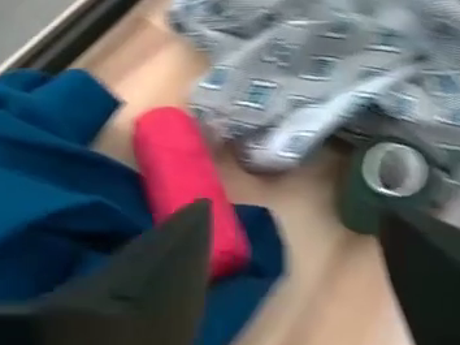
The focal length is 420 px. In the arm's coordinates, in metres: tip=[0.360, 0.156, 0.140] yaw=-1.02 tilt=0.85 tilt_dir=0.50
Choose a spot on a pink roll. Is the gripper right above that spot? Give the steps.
Pink roll: pixel (186, 182)
Where the gripper would land: (263, 295)
Offset right in the image ≈ -0.045 m
Offset up in the image ≈ 0.056 m
Image right, in the arm's axes = (cos(yaw), sin(yaw)) = (cos(-1.02), sin(-1.02)) = (0.523, -0.852)
Image up, in the arm's axes = (-sin(yaw), cos(yaw)) = (0.852, 0.523)
Move = offset right × image right + offset up × image up = -0.045 × (0.523, -0.852) + 0.056 × (0.852, 0.523) = (0.024, 0.068) m
Target = tip + move = (0.360, 0.156) + (0.024, 0.068) = (0.384, 0.224) m
Distance to move = √(0.024² + 0.068²) = 0.072 m
Lined up (within 0.02 m)? 0.072 ≥ 0.02, so no
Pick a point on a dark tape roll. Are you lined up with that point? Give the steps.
Dark tape roll: pixel (393, 173)
Where the gripper would land: (263, 295)
Offset right in the image ≈ 0.070 m
Offset up in the image ≈ 0.058 m
Image right, in the arm's axes = (cos(yaw), sin(yaw)) = (cos(-1.02), sin(-1.02)) = (0.523, -0.852)
Image up, in the arm's axes = (-sin(yaw), cos(yaw)) = (0.852, 0.523)
Move = offset right × image right + offset up × image up = 0.070 × (0.523, -0.852) + 0.058 × (0.852, 0.523) = (0.086, -0.029) m
Target = tip + move = (0.360, 0.156) + (0.086, -0.029) = (0.446, 0.127) m
Distance to move = √(0.086² + (-0.029)²) = 0.091 m
Lined up (within 0.02 m)? 0.091 ≥ 0.02, so no
